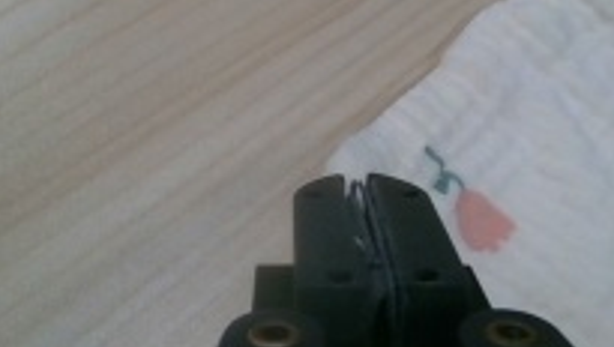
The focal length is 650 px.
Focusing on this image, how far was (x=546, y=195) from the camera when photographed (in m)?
0.156

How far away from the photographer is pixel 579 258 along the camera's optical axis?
14.8cm

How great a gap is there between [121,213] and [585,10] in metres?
0.148

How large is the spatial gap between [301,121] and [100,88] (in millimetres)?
46

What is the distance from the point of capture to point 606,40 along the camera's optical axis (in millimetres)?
191

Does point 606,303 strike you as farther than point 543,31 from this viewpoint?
No

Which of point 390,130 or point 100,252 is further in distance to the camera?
point 390,130

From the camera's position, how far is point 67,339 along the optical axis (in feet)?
0.380

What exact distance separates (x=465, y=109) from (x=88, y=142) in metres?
0.091

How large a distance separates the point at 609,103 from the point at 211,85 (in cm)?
10.7

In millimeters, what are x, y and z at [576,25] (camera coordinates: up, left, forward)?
(43, -79, 192)

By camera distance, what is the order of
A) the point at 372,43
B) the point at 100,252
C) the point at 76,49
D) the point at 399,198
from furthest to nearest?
1. the point at 372,43
2. the point at 76,49
3. the point at 100,252
4. the point at 399,198

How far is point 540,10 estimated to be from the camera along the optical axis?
0.629 ft

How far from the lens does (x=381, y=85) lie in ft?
0.537

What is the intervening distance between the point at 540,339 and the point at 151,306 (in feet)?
0.251

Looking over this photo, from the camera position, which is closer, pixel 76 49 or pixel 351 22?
pixel 76 49

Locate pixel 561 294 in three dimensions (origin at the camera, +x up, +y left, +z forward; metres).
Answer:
(-0.027, -0.056, 0.142)

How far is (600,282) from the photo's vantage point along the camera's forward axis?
14.6 centimetres

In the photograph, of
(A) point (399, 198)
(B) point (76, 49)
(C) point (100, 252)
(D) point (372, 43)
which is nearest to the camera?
(A) point (399, 198)

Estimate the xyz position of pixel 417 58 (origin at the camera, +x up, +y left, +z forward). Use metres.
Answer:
(0.030, -0.029, 0.171)

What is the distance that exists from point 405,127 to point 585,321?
0.194ft

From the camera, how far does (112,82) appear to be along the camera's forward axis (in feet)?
0.484

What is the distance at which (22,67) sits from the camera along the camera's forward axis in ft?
0.475
